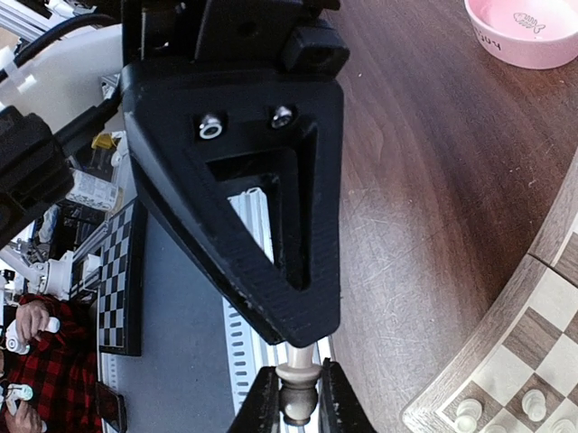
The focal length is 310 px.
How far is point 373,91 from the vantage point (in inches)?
11.91

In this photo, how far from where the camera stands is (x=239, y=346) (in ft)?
1.000

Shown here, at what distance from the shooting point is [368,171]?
280 mm

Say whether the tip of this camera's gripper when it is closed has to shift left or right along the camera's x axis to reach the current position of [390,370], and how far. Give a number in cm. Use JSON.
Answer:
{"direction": "right", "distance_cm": 7.5}

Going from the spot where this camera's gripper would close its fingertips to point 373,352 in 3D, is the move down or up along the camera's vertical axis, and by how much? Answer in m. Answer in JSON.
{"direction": "down", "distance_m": 0.057}

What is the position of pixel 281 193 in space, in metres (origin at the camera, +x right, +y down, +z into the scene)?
(-0.004, -0.006, 0.096)

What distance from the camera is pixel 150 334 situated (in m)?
0.413

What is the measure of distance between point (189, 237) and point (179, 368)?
1.132 ft

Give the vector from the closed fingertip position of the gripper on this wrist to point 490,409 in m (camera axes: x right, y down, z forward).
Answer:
(0.124, 0.070, 0.047)

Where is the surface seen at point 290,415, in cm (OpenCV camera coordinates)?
(-0.1, 6.1, 7.9)

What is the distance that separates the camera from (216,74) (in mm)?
72

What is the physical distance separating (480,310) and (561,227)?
83mm

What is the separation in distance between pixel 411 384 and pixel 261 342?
0.503 ft

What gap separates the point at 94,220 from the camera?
247.6cm

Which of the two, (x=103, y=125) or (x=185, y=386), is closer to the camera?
(x=103, y=125)

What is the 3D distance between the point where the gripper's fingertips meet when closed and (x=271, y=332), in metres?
0.019

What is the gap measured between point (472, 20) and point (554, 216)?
19.3cm

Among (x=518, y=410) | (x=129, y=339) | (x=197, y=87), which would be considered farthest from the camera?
(x=129, y=339)

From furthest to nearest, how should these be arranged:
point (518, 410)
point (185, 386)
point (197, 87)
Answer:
point (185, 386)
point (518, 410)
point (197, 87)

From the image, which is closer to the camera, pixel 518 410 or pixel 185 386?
pixel 518 410

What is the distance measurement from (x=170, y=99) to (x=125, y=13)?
0.096 ft

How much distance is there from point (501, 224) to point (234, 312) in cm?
27.6

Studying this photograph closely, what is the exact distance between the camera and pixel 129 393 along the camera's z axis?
41.3cm

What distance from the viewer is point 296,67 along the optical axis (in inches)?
3.23

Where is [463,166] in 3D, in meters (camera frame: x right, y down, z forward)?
(0.140, -0.039, 0.224)

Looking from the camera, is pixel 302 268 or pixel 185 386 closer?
pixel 302 268

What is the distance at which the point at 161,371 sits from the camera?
373 millimetres
